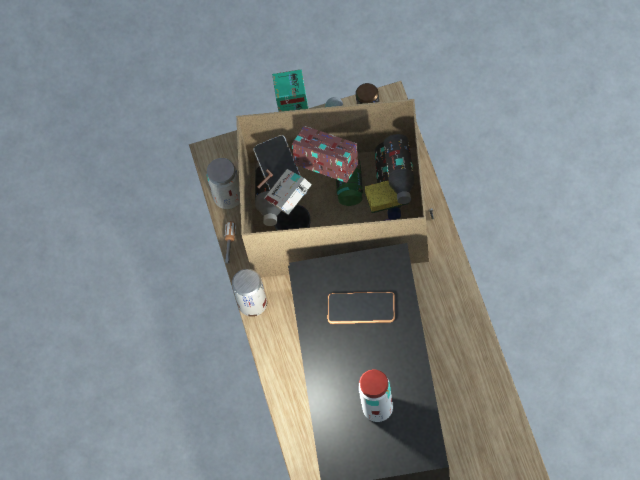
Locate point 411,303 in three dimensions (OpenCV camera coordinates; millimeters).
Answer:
(196, 136, 3834)

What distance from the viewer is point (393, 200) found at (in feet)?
13.082

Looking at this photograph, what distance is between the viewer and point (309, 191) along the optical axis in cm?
416.0

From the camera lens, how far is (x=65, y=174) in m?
5.320

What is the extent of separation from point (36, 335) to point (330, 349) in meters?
1.539

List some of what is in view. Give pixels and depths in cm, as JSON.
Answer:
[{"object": "box", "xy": [325, 153], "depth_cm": 393.6}, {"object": "screwdriver", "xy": [229, 238], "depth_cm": 410.5}]

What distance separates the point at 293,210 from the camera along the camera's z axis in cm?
407.9

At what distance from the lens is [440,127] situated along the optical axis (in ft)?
17.328

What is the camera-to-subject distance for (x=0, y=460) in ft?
16.218

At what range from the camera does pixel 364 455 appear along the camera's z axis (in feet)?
12.119

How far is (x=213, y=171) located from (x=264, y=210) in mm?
155

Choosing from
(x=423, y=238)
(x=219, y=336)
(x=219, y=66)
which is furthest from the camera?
(x=219, y=66)

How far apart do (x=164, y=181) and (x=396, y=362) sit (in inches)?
66.24

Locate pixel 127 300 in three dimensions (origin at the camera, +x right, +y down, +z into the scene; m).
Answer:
(-0.550, 0.173, 5.123)

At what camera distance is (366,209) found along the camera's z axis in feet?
13.539

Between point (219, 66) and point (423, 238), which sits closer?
point (423, 238)

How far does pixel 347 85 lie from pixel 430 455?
6.306 ft

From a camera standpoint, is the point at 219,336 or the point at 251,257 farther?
the point at 219,336
